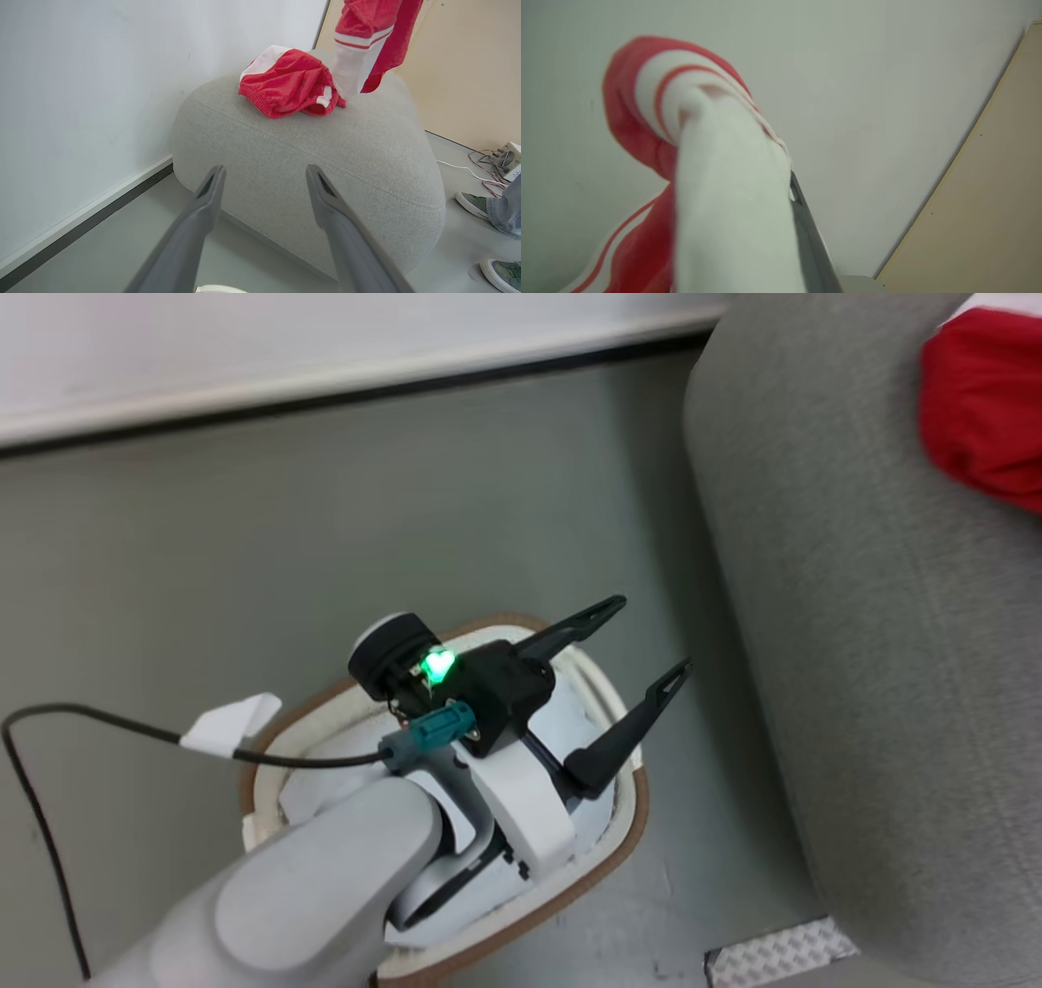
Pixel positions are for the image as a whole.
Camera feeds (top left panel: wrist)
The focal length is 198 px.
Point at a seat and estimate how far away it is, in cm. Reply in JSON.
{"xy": [325, 142], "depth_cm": 33.6}
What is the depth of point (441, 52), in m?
1.047
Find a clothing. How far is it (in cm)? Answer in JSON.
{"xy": [292, 81], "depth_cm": 37.0}
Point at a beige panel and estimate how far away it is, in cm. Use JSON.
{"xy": [467, 69], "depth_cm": 103.6}
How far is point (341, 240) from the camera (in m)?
0.066
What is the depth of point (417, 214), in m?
0.292
